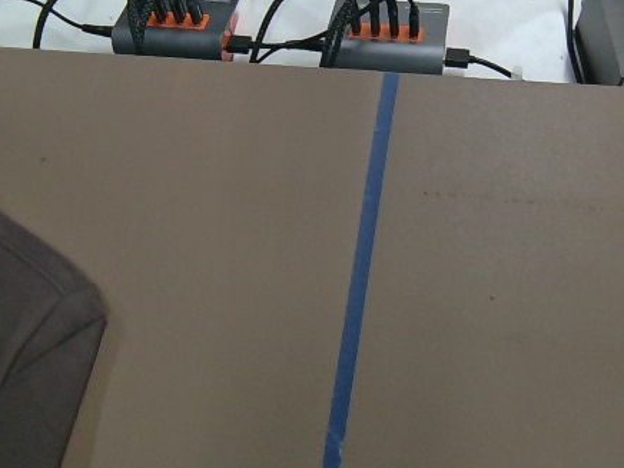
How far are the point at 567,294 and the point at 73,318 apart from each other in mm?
286

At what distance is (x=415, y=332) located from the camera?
0.369 meters

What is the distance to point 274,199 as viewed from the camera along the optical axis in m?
0.405

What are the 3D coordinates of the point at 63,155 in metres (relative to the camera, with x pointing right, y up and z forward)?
(-0.160, 0.051, 0.438)

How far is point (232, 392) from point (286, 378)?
0.032 meters

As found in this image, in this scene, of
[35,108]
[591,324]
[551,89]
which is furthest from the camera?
[35,108]

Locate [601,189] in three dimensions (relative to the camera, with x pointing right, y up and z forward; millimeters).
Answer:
(168, 26, 374)

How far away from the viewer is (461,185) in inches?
15.28

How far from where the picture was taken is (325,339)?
1.236 ft

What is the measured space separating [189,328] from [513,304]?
0.609 feet

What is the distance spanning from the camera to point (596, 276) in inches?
14.22

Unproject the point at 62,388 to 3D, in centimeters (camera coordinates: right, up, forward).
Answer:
(-14.3, -8.9, 39.3)

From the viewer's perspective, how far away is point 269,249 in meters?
0.397

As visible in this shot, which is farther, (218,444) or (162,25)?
(162,25)

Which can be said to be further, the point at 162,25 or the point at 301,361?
the point at 162,25

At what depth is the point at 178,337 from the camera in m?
0.392

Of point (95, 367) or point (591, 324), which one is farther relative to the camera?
point (95, 367)

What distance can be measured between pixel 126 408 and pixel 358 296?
0.478ft

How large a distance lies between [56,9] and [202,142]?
0.272 m

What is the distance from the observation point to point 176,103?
43.5cm

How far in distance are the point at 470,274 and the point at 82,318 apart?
22.9 centimetres

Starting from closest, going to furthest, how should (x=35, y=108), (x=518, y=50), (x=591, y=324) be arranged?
(x=591, y=324) → (x=35, y=108) → (x=518, y=50)

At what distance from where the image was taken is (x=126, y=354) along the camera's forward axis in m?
0.394
